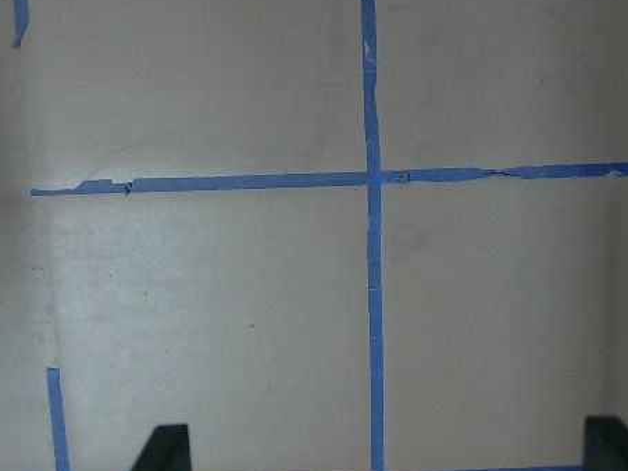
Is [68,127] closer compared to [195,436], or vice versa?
[68,127]

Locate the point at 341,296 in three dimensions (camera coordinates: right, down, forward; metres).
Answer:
(0.020, 0.046, 0.485)

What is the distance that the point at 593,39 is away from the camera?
44.1cm

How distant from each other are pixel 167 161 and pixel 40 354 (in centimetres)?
17.8

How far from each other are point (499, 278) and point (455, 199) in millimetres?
70

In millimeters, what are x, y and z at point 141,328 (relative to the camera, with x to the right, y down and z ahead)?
(-130, 70, 493)

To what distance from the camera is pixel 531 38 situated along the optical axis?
0.442 meters

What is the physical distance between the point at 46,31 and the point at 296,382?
313mm

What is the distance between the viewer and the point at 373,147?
46.1 centimetres

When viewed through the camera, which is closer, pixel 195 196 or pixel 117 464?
pixel 195 196

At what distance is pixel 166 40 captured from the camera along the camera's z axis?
1.471ft

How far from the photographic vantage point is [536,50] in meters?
0.444

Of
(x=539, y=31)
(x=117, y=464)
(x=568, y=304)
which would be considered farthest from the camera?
(x=117, y=464)

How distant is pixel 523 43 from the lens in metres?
0.443

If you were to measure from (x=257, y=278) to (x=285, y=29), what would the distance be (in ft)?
0.596

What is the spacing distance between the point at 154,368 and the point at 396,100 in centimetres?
27.1

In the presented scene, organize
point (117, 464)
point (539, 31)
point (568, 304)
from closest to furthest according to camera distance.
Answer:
point (539, 31)
point (568, 304)
point (117, 464)

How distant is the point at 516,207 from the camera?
468 mm

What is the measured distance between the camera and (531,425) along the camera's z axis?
1.650ft

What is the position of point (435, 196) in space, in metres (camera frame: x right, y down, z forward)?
(0.089, -0.029, 0.467)

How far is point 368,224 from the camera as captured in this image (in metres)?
0.473

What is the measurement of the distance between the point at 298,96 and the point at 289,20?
5.3cm

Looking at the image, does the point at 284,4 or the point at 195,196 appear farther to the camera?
the point at 195,196
